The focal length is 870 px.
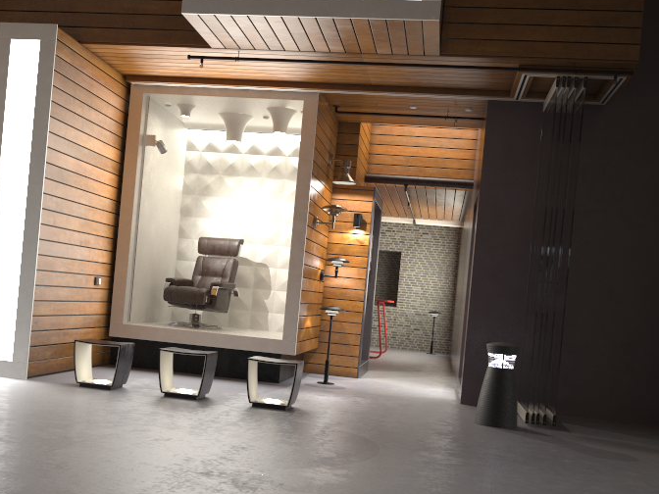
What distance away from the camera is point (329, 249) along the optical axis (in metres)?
10.6

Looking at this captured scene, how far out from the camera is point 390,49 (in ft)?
24.5

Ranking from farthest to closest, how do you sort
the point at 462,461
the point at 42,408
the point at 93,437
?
1. the point at 42,408
2. the point at 462,461
3. the point at 93,437

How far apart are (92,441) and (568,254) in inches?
175

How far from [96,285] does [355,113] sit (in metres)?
3.39

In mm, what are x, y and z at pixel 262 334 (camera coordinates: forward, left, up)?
(9484, 739, -965)

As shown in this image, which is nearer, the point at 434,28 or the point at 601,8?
the point at 434,28

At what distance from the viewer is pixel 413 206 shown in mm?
14149

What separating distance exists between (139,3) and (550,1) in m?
3.57

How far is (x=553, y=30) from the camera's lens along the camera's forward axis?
7431mm

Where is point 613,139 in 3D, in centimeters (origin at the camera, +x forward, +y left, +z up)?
(869, -274, 103)

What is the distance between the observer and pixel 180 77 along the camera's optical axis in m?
8.96

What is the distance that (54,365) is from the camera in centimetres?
785

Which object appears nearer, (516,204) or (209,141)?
(516,204)

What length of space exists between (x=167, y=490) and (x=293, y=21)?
4.18 m

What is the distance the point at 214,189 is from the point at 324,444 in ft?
18.9

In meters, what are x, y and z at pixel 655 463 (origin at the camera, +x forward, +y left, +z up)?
(6.11, -2.26, -1.50)

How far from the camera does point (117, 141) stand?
901 centimetres

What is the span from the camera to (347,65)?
26.4ft

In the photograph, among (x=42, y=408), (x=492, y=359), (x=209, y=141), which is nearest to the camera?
(x=42, y=408)

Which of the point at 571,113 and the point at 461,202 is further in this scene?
the point at 461,202

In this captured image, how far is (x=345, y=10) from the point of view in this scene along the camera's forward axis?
6.71m

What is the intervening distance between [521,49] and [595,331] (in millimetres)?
2884
